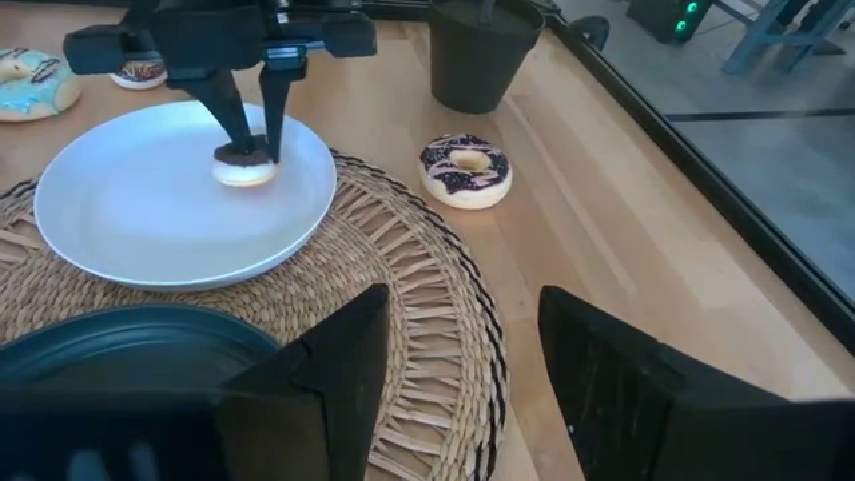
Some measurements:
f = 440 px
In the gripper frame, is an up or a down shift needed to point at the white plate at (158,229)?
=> down
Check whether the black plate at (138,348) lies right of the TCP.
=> no
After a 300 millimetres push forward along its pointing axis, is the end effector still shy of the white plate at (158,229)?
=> no
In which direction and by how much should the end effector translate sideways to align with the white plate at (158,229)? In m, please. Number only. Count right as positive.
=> -0.202
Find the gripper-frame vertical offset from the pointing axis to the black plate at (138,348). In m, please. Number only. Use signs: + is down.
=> 0.080
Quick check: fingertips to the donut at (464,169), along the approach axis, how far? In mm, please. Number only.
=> 275
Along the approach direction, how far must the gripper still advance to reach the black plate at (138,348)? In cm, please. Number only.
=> 10.1
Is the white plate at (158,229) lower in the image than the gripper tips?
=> no
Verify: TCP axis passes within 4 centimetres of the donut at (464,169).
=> yes
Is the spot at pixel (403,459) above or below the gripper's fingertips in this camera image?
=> below
